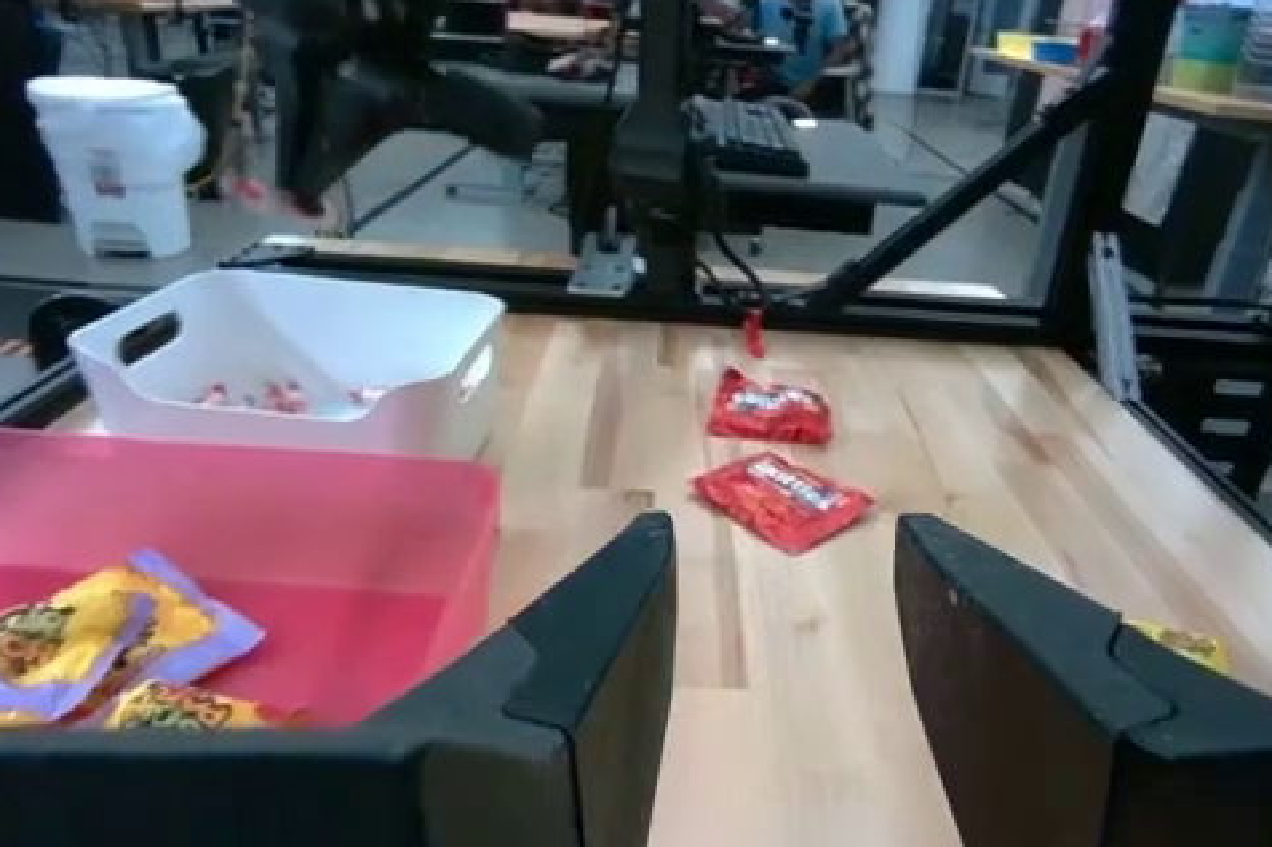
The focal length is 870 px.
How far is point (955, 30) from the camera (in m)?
4.582
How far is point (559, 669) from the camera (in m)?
0.066
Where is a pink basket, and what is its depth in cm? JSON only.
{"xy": [338, 541], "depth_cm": 39.1}
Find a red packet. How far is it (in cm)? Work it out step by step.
Pixel: (770, 495)
Opposite edges: (711, 473), (839, 528)
Apparent span = √((839 − 711)² + (528 − 473)²) = 139 px
Physical span ≈ 8.2 cm
Distance = focal length × physical span ÷ apparent span = 870 × 8.2 ÷ 139 = 51.3 cm
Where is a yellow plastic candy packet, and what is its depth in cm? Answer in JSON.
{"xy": [164, 706], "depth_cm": 28.4}
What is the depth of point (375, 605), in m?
0.391
